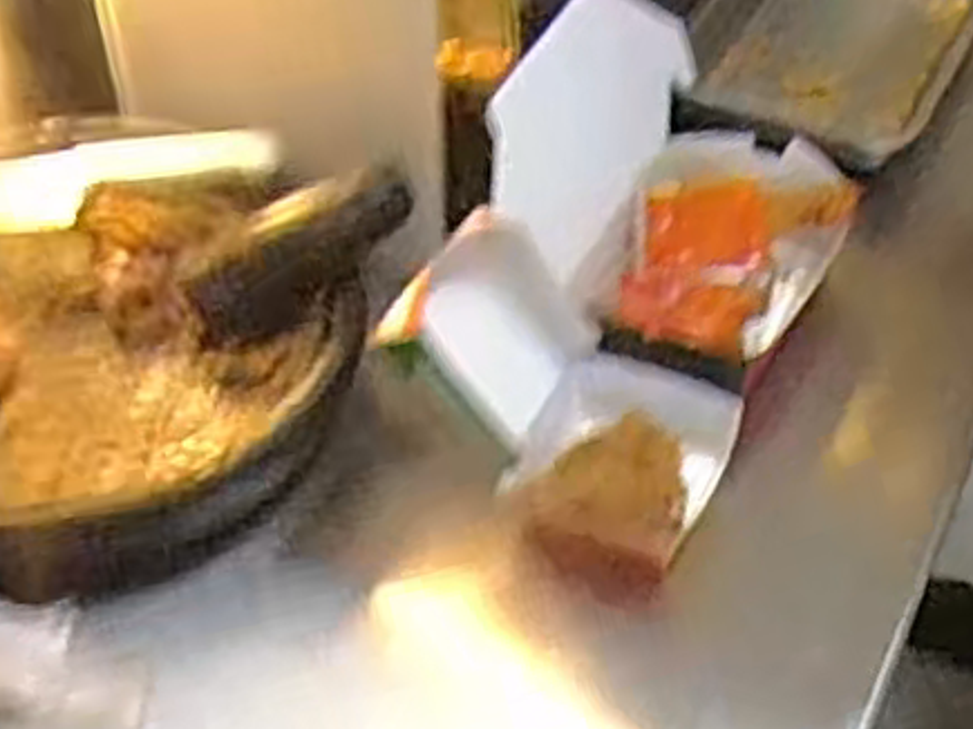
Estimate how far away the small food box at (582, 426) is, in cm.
79.1
